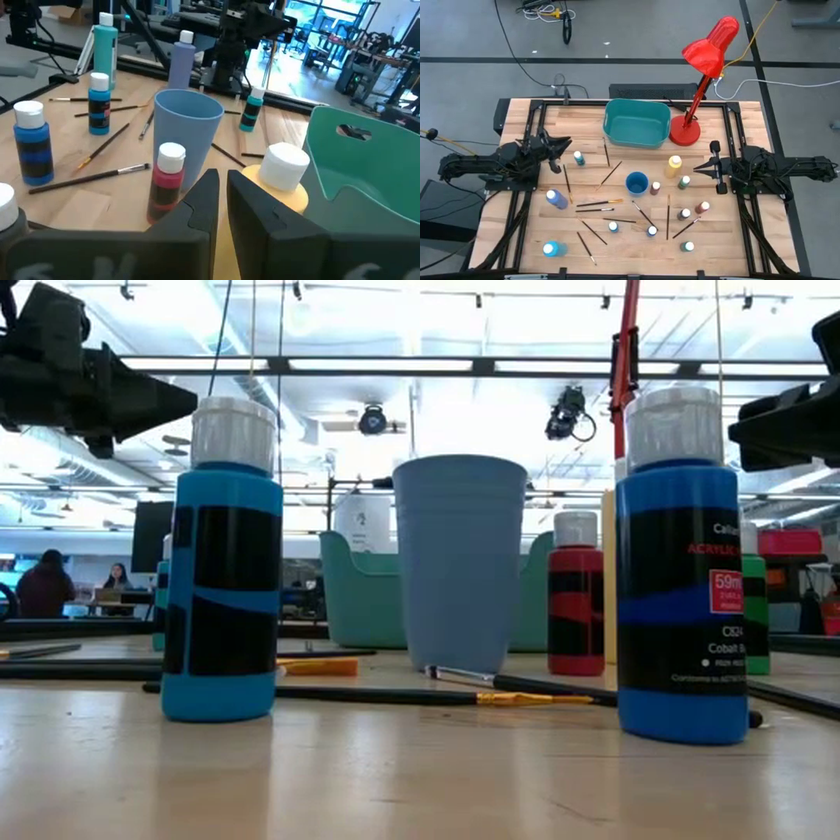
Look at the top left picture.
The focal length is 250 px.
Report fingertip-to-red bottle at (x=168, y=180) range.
Roughly 15.3 centimetres.

